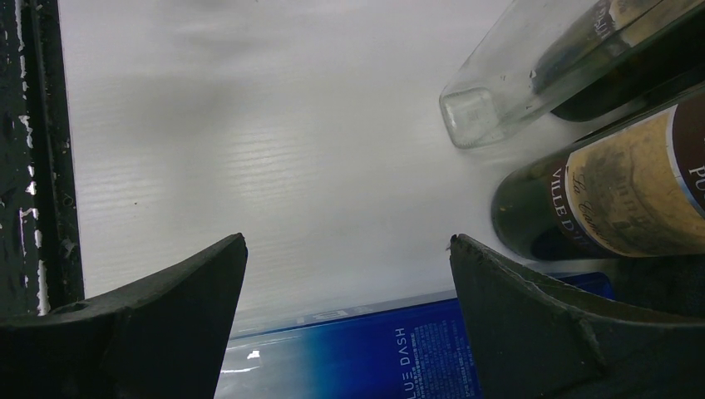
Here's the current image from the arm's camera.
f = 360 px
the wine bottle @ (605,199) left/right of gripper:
right
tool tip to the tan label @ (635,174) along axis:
26mm
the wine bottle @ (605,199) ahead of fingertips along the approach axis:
28mm
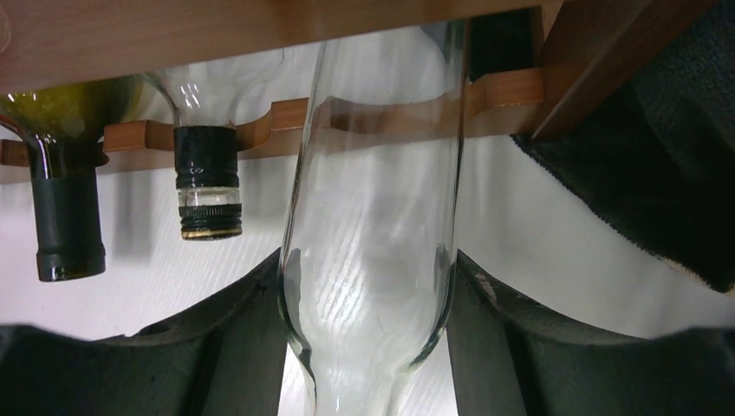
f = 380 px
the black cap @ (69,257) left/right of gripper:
left
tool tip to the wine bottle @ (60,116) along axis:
81mm
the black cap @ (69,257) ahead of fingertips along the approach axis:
26mm
